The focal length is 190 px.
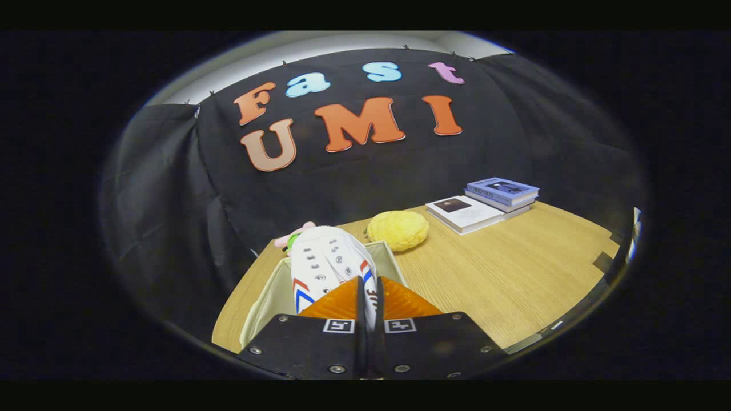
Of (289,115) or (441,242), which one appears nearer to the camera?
(441,242)

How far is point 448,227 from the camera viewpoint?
0.553 meters

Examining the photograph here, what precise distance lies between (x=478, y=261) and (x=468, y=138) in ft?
2.496

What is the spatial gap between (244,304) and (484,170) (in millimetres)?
1207

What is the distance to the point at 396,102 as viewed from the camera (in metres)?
0.725

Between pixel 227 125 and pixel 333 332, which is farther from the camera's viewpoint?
pixel 227 125

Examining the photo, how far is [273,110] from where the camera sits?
0.688m

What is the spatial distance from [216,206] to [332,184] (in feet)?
2.067

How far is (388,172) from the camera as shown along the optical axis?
33.02 inches

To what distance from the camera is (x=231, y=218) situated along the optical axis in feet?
2.586

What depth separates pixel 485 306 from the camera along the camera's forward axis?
0.241 meters

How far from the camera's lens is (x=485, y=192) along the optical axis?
572 millimetres

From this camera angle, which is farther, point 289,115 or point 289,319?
point 289,115

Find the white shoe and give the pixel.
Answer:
(325,260)

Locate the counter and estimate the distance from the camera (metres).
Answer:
(514, 268), 0.296 metres

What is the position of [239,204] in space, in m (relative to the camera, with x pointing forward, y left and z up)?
(0.811, 0.695, 0.052)

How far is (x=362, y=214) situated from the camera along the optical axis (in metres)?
0.901

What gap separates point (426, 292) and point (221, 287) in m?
0.949

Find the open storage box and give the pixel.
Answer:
[274,297]

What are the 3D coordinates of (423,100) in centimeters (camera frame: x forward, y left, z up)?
(72.6, -25.7, 62.8)
